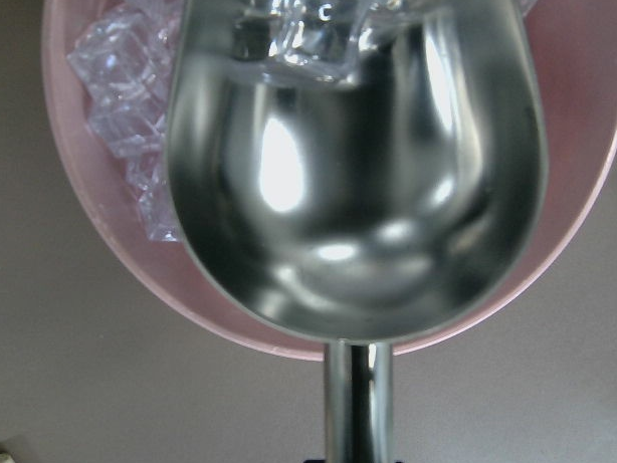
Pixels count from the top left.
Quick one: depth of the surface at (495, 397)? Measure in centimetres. 30.1
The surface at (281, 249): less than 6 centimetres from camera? no
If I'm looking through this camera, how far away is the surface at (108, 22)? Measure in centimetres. 16.6
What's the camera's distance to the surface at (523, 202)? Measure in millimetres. 129
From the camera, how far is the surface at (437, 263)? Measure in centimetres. 13.3
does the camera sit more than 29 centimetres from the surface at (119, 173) no
